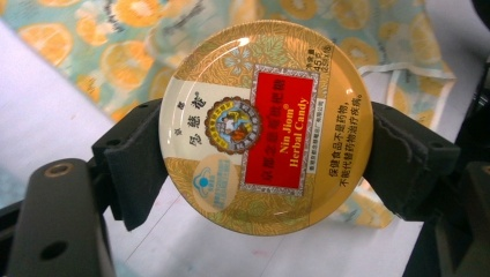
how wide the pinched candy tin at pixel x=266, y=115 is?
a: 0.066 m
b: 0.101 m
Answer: a
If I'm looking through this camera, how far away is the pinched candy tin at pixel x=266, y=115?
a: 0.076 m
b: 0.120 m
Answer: a
